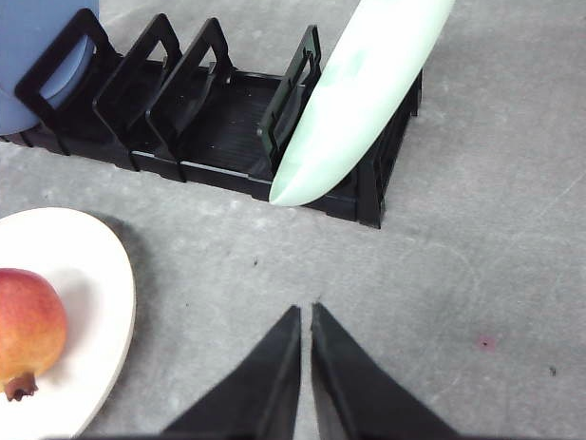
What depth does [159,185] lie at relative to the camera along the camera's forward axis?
1.206ft

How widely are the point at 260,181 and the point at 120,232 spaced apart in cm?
12.7

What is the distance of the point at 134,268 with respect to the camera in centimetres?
33.4

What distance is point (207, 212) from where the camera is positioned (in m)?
0.343

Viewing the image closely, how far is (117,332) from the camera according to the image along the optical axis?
0.302 metres

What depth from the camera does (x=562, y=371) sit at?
23.6 centimetres

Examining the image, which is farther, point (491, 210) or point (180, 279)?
point (180, 279)

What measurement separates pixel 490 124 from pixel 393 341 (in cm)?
18.2

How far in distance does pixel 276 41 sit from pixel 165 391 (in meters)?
0.328

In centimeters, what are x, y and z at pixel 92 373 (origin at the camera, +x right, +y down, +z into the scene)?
(-13.5, 10.3, 29.6)

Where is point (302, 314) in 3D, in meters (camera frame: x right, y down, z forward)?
(0.006, 0.063, 0.286)

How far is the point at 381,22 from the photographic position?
0.558 feet

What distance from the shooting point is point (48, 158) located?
41.4 cm

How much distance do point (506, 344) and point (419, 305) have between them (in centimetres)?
5.3

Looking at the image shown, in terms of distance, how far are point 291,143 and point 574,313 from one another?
0.697 ft

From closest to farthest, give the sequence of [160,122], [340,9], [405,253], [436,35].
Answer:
[436,35]
[405,253]
[160,122]
[340,9]

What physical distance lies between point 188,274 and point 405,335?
160 millimetres

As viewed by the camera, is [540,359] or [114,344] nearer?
[540,359]

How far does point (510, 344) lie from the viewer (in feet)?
0.816

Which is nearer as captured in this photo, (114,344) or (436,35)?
(436,35)

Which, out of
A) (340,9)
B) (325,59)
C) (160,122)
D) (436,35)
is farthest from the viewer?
(340,9)

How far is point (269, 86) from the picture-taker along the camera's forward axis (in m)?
0.383

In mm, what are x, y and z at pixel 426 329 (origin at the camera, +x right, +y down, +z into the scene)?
(82, 67, 263)
